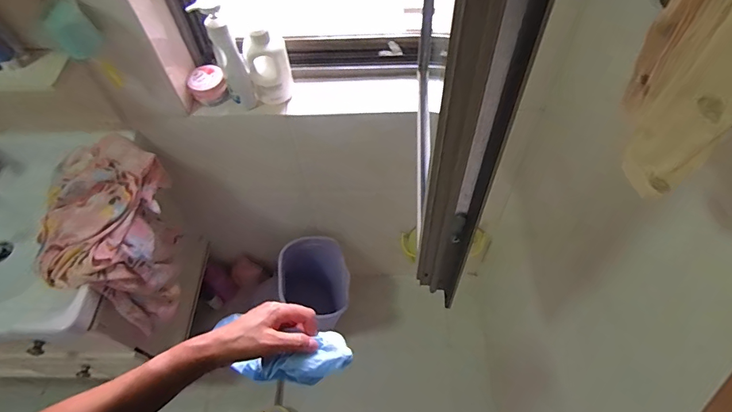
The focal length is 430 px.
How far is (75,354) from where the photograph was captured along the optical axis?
3.661 ft

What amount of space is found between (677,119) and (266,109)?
2.792 ft

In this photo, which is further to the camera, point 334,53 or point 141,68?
point 334,53

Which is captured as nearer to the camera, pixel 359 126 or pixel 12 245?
pixel 12 245

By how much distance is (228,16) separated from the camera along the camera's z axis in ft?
2.80

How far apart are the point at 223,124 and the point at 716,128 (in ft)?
4.05

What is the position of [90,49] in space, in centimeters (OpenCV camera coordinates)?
(-53.6, -30.3, 83.5)

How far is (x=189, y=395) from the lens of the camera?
1.56 m

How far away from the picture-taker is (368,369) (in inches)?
73.42

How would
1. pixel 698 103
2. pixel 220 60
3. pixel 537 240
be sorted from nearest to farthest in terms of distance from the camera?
pixel 698 103 → pixel 220 60 → pixel 537 240

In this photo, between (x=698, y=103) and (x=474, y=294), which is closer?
(x=698, y=103)

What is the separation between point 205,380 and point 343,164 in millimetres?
955

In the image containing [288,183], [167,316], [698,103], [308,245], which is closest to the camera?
[698,103]

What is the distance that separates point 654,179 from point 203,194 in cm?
131.6

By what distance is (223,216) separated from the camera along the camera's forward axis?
1.53 m

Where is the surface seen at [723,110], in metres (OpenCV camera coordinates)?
(0.245, -0.066, 0.294)

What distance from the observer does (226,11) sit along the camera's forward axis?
846mm

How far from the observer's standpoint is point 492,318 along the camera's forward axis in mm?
1616

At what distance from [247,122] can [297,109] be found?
425 mm

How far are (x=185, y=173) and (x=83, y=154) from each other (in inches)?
12.16

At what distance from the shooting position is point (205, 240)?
57.29 inches

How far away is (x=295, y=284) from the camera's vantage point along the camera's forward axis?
138.0 centimetres

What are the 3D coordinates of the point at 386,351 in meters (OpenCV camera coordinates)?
(0.090, 0.626, 1.844)
